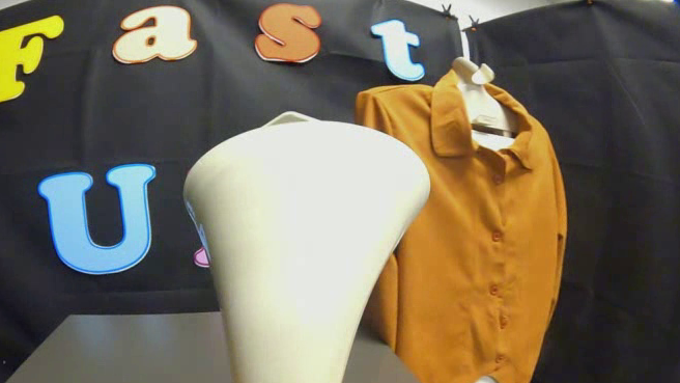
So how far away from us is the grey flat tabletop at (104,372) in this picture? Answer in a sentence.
By my estimate, the grey flat tabletop at (104,372) is 29.1 cm from the camera.
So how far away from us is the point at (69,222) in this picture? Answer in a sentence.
By my estimate, the point at (69,222) is 67.1 cm from the camera.
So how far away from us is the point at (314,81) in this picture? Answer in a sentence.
By my estimate, the point at (314,81) is 97.9 cm from the camera.
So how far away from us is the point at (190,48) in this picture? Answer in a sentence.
By my estimate, the point at (190,48) is 80.8 cm from the camera.
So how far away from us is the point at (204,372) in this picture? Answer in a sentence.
By my estimate, the point at (204,372) is 33.2 cm from the camera.
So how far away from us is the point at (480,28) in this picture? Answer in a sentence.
By my estimate, the point at (480,28) is 127.9 cm from the camera.
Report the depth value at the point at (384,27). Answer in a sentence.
The distance from the camera to the point at (384,27) comes out to 109.8 cm.
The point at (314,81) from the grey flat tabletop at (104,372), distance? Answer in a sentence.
The distance from the point at (314,81) to the grey flat tabletop at (104,372) is 96.4 cm.
